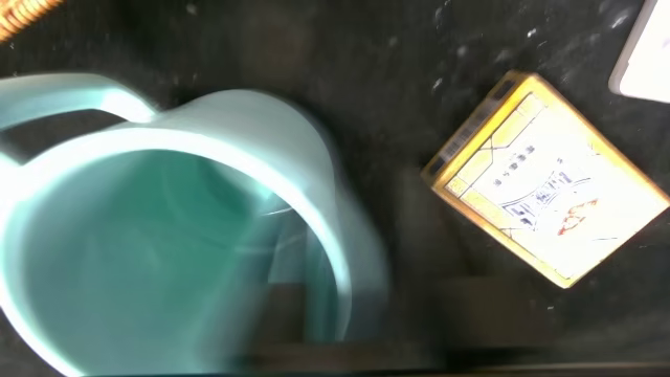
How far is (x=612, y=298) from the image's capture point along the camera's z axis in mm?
197

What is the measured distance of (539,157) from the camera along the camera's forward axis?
0.14 meters

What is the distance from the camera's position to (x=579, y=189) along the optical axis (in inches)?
5.94

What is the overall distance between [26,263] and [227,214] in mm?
83

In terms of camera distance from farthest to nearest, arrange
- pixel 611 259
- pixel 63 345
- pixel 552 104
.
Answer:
pixel 611 259
pixel 552 104
pixel 63 345

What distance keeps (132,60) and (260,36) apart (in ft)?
0.18

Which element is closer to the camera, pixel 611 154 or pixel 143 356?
pixel 143 356

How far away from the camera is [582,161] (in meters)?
0.15

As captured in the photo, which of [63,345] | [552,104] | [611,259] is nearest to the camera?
[63,345]

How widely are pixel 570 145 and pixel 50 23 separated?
8.67 inches

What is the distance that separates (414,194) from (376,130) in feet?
0.12

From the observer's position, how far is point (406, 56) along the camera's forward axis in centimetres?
14.3

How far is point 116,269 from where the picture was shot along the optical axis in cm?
10.2

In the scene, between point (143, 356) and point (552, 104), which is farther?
point (552, 104)

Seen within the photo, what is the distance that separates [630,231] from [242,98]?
0.622 feet

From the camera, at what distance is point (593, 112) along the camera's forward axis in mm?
154

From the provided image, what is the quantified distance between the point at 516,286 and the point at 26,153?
259mm

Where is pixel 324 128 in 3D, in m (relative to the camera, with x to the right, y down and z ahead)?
(-0.002, -0.027, 0.154)

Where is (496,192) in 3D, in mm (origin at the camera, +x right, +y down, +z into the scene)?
(75, 2, 150)

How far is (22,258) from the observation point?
2.89 inches

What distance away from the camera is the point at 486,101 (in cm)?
14.8

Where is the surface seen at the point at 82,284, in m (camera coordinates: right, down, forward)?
(-0.066, 0.026, 0.090)

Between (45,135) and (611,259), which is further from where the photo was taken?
(611,259)
